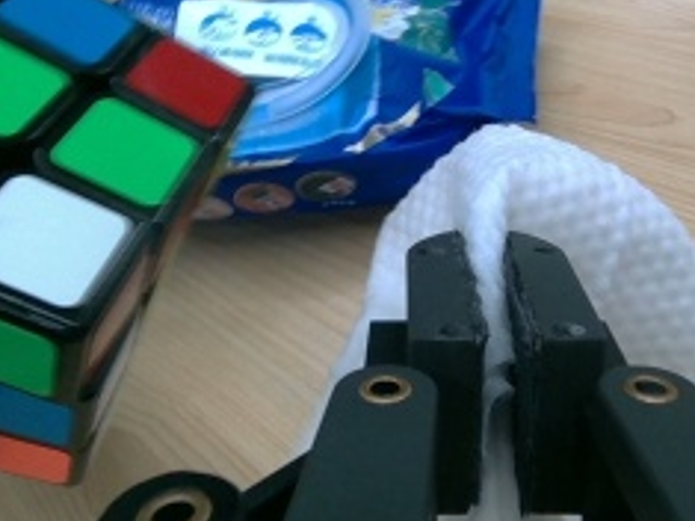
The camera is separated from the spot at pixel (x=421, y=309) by 83 mm.
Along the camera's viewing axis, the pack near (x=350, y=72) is 241 mm out.
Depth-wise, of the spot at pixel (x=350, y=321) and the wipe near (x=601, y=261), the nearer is the wipe near (x=601, y=261).
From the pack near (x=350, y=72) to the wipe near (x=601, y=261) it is 150 mm.
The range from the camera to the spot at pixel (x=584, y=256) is 117 mm.
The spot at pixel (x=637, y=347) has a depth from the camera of 133 mm.
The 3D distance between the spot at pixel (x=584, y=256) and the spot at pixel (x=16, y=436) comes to 96 mm.
